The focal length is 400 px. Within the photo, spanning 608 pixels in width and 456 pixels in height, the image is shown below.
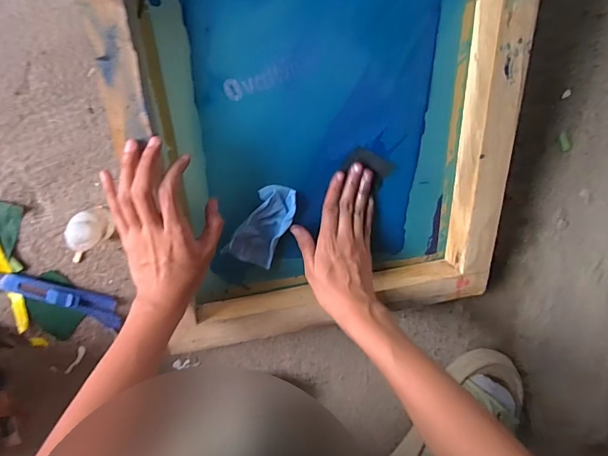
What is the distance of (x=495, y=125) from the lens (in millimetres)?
408

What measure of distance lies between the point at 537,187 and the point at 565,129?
80mm

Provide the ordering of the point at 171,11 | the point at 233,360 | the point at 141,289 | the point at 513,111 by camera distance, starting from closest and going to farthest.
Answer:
the point at 171,11, the point at 141,289, the point at 513,111, the point at 233,360

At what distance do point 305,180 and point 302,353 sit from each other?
0.717 ft

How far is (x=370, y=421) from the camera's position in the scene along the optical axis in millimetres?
533

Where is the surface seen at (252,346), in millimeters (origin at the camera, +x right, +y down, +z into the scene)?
(-64, 145, 485)

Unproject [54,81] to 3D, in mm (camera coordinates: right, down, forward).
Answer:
(-272, -160, 409)

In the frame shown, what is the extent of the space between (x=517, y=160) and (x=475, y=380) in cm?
28.0

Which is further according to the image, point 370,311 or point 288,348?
point 288,348

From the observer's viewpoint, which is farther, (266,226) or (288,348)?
(288,348)

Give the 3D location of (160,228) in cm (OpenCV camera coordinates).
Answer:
(-12.5, 0.0, 33.5)

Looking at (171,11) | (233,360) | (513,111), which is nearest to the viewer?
(171,11)

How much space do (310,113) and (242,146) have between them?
0.247ft

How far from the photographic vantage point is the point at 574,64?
21.49 inches

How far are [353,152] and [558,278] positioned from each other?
352 mm

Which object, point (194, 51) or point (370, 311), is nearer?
point (194, 51)

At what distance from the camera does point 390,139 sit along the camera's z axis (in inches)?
16.95

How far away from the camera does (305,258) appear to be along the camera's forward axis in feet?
1.420

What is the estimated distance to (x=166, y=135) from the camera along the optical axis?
1.200 feet

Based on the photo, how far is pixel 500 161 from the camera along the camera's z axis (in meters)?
0.426

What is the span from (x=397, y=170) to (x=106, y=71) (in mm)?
303

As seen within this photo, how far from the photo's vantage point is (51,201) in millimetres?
417

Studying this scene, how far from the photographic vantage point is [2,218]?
400 mm
